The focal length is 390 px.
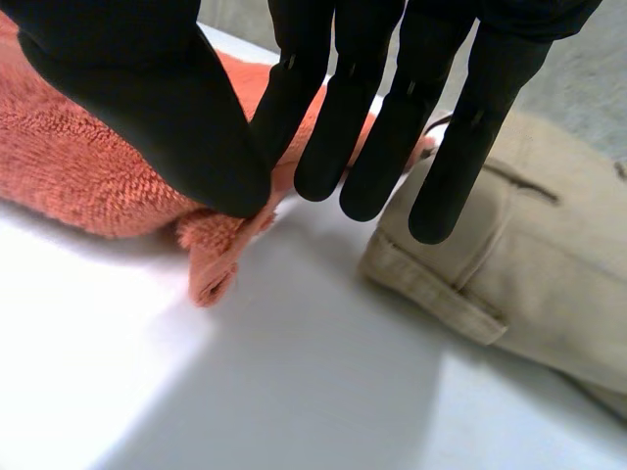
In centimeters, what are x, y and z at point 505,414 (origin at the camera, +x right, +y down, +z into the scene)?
(8.5, 8.0, 16.8)

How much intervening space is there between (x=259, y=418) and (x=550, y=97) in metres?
0.512

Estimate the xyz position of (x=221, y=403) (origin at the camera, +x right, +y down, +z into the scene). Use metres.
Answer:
(-0.032, 0.062, 0.139)

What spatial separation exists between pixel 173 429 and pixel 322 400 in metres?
0.055

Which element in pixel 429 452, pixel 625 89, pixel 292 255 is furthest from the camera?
pixel 625 89

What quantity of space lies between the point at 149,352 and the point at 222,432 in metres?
0.040

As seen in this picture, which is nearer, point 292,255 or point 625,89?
point 292,255

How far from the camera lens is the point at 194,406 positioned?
136 millimetres

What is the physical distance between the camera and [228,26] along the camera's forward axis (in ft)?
1.928

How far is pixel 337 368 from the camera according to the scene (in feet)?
0.526

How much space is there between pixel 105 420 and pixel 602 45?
574 mm

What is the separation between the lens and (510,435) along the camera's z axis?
6.36 inches

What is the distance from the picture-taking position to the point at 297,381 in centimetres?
15.2

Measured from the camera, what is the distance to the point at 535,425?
0.168 metres

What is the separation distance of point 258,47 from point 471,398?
554mm

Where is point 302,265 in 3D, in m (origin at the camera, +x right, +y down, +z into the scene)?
(-0.004, 0.017, 0.194)

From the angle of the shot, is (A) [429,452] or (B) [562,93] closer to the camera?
(A) [429,452]

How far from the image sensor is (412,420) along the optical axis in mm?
154

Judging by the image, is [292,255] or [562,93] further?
[562,93]

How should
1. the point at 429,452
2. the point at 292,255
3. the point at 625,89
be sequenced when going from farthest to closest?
the point at 625,89 → the point at 292,255 → the point at 429,452

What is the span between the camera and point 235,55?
1.589ft

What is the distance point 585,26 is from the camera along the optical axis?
1.417 ft

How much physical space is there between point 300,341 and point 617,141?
50.3cm
